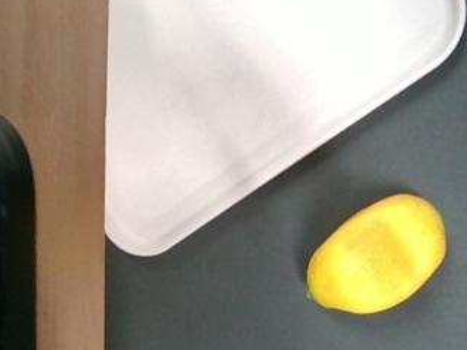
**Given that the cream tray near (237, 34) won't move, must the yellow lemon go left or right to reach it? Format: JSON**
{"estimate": "left"}

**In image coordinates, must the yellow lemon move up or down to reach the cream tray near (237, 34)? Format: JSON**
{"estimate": "up"}

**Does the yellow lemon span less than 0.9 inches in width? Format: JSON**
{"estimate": false}

